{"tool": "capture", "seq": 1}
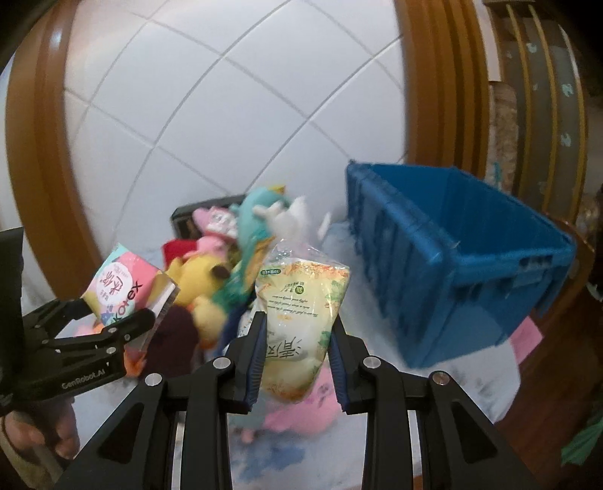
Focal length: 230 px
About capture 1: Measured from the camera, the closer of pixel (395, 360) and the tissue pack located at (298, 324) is the tissue pack located at (298, 324).
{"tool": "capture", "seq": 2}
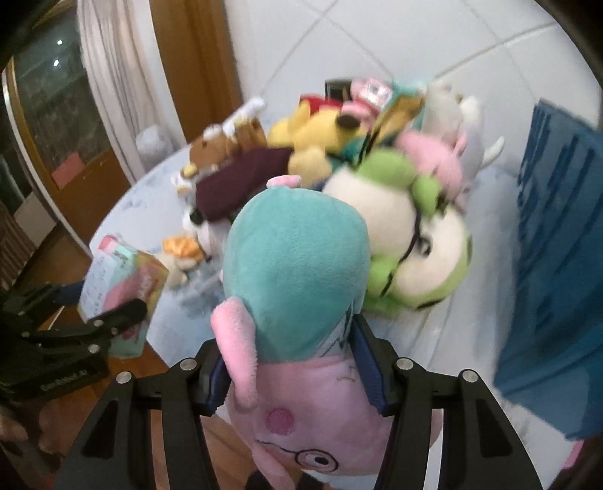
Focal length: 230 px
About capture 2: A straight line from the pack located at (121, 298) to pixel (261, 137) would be 43.3 cm long.
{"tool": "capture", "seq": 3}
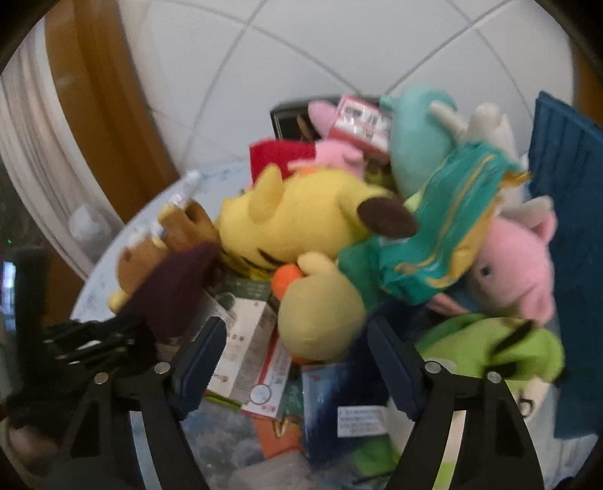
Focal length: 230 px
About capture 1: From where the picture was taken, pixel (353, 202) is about 61.8 cm away.
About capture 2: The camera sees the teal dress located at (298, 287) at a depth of 9.4 cm.
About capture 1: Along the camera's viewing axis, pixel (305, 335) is 10.1 cm out.
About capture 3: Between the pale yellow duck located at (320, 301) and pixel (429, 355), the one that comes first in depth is pixel (429, 355).
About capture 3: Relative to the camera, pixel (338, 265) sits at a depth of 23.3 cm.
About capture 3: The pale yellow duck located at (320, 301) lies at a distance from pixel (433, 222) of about 10.9 cm.
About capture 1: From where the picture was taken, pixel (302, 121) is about 76.0 cm away.
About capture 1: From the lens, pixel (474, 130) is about 70.7 cm away.
